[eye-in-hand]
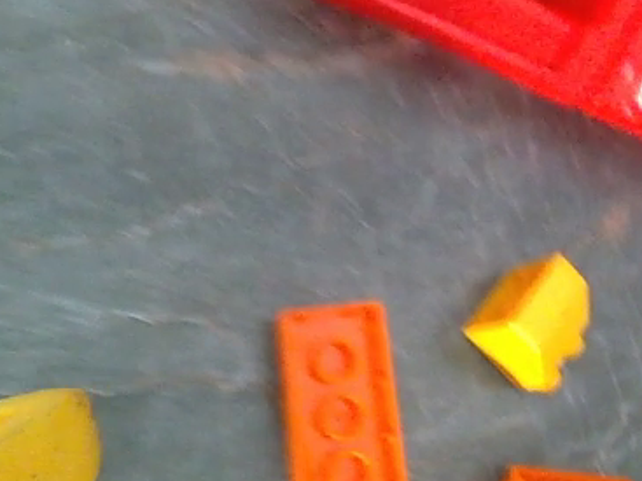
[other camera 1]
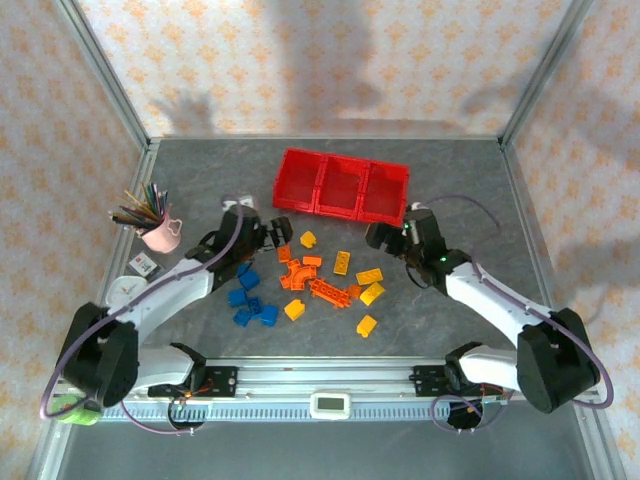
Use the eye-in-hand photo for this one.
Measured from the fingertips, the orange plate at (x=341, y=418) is 11.6cm away.
